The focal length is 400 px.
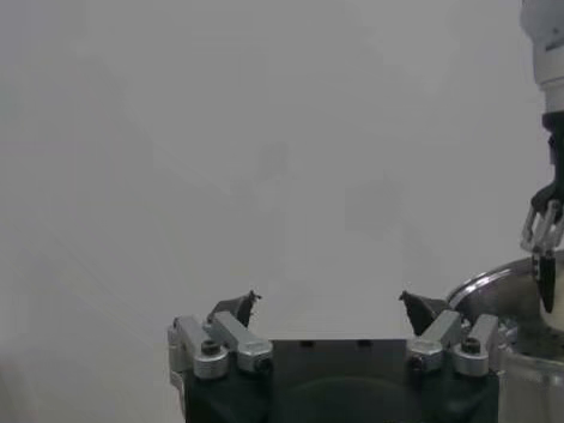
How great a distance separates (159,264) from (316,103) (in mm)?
343

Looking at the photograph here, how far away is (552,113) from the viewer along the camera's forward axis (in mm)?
329

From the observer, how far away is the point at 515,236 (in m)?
0.62

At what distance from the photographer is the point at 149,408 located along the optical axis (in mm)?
641

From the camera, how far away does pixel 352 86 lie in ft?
1.95

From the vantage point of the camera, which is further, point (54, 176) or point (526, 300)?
point (54, 176)

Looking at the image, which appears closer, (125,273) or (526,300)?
(526,300)

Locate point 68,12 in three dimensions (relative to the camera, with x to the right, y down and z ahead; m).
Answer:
(-0.304, -0.284, 0.580)

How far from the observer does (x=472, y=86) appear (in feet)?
1.96

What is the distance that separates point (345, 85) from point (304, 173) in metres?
0.15

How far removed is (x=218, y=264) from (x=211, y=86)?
0.27 m

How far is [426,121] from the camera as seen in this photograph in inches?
23.65

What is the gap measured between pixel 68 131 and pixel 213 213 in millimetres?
241

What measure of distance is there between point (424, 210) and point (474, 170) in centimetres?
10.3

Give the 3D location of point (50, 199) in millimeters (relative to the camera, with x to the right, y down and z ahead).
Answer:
(-341, -18, 604)

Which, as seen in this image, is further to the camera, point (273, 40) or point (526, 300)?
point (273, 40)

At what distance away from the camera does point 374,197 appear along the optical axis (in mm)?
611

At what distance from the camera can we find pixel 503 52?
59.1 centimetres

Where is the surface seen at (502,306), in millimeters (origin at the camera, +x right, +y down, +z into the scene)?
(242, 104, 415)

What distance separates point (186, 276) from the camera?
620 mm

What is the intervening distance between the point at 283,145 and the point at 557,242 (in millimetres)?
384
